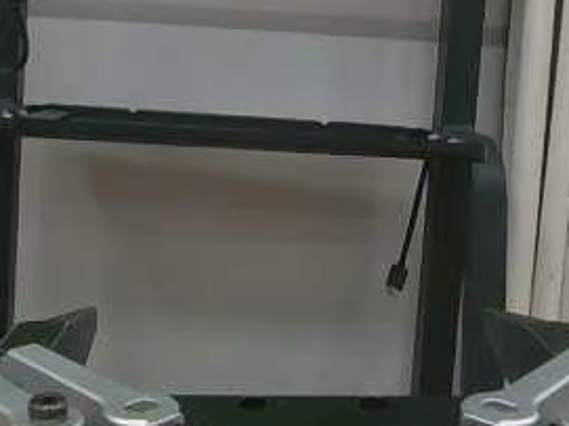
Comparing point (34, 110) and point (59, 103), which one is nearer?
point (34, 110)

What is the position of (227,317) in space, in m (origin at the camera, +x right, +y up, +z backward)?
(-0.075, -0.136, -1.096)

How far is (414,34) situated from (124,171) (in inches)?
16.27

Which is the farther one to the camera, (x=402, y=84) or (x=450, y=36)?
(x=402, y=84)

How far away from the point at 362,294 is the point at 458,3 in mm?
408

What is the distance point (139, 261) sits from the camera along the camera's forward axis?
1.067m

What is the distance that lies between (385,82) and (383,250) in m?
0.223

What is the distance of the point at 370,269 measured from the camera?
1.109 meters

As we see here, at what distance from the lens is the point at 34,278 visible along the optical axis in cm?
105.3

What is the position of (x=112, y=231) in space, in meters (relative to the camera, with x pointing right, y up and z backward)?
(-0.221, -0.023, -1.055)

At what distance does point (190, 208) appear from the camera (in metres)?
1.062

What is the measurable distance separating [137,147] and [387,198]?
0.333 m

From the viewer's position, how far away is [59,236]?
41.23 inches

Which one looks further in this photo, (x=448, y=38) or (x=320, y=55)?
(x=320, y=55)

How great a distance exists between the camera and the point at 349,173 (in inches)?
42.60

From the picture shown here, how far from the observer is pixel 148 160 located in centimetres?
104.2

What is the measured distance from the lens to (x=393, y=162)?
3.560 ft

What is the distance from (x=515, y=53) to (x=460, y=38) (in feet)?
0.269

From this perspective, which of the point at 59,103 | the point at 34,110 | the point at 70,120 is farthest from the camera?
the point at 59,103

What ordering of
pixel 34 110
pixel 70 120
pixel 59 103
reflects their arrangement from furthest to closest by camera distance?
pixel 59 103 > pixel 34 110 > pixel 70 120

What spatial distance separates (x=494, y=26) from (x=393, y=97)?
0.528ft

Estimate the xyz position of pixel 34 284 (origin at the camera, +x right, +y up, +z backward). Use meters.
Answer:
(-0.321, -0.091, -1.054)

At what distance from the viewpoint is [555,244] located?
0.984 meters
